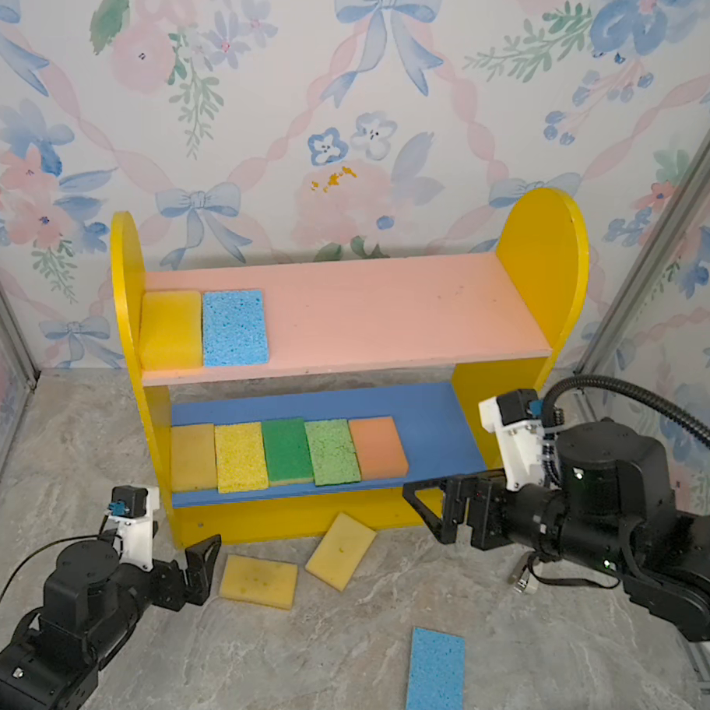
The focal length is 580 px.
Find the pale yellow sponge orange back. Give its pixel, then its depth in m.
(347, 543), 0.960 m
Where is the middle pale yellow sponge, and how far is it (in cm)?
(191, 447), 90.7 cm
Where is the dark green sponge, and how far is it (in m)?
(288, 464), 0.892 m
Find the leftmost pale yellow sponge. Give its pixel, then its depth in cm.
(273, 583), 91.7 cm
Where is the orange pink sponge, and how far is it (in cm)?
(377, 444), 90.6 cm
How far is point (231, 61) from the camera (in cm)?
82.4
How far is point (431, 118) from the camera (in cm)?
87.6
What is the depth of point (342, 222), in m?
1.00
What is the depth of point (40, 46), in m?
0.80
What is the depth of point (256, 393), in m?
1.20
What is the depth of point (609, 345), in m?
1.16
